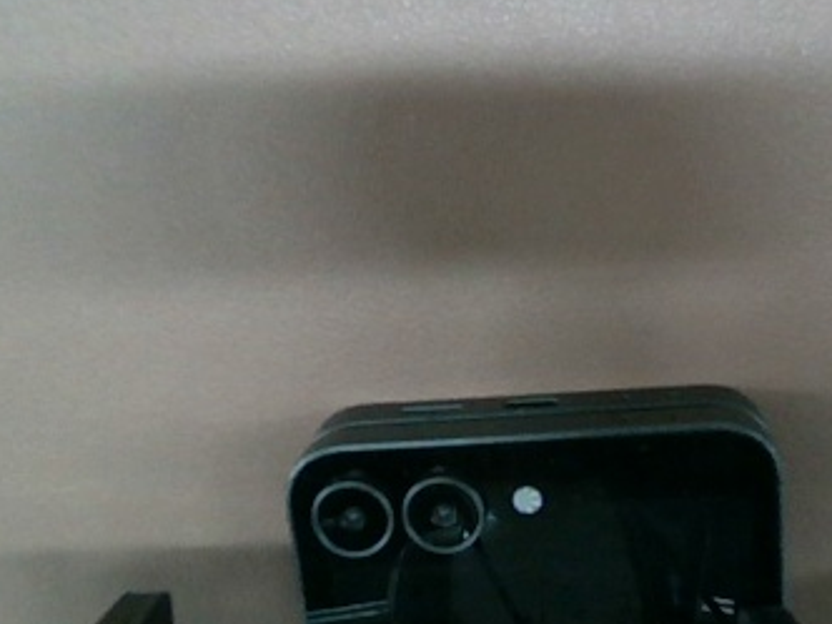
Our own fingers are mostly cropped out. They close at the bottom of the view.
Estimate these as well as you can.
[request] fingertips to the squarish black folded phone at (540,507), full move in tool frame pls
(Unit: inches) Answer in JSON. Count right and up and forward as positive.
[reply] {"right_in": 0.5, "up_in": 1.1, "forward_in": -1.0}
